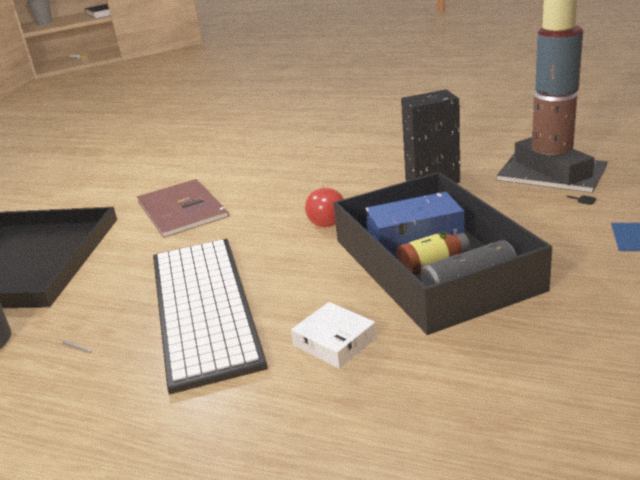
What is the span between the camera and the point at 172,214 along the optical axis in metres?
1.321

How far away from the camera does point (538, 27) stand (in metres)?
2.235

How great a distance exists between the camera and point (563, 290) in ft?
3.257

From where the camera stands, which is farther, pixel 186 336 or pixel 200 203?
pixel 200 203

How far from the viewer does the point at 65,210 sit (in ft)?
4.419

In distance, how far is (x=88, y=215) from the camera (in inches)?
53.00

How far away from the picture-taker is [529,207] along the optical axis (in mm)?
1214

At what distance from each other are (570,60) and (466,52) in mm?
937

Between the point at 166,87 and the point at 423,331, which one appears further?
the point at 166,87

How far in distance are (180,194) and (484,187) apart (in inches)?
23.35

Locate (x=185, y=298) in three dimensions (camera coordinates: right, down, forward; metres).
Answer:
(-0.203, 0.088, 1.052)

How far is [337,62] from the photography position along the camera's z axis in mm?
2139

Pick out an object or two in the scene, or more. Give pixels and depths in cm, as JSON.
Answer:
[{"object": "can", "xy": [558, 62], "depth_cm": 118.1}]

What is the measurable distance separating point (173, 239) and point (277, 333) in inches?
14.51

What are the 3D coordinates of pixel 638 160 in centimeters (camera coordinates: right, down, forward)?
(60.5, -15.1, 132.7)

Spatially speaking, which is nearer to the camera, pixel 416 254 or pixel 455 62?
pixel 416 254

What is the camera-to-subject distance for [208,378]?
0.893 m

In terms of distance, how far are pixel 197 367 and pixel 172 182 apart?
25.95 inches
